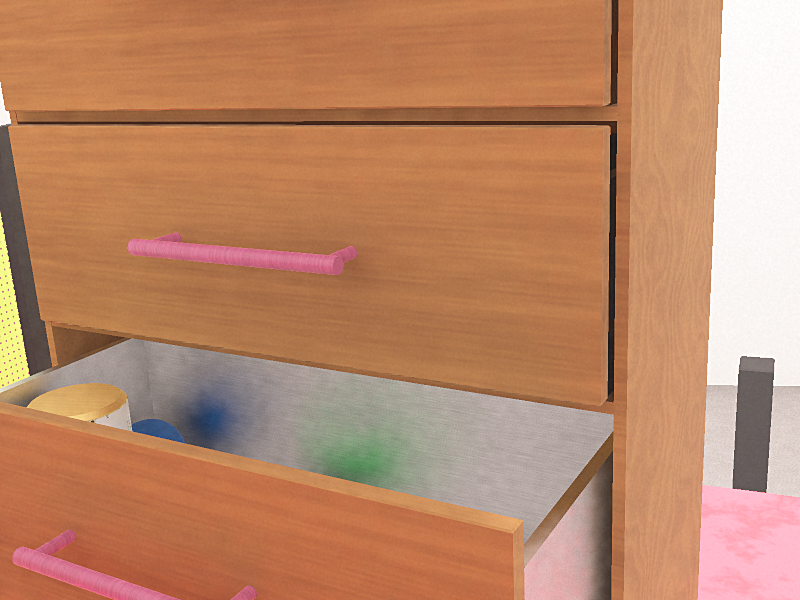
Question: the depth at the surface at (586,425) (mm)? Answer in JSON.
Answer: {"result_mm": 610}

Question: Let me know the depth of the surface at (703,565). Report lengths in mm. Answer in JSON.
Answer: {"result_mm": 925}

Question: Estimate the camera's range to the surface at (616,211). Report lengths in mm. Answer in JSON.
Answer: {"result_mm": 477}

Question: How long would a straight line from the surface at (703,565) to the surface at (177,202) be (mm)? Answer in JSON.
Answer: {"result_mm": 642}

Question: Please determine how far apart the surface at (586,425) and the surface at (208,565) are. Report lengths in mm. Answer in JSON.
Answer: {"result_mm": 259}

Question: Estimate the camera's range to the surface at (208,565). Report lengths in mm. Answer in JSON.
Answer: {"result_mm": 510}

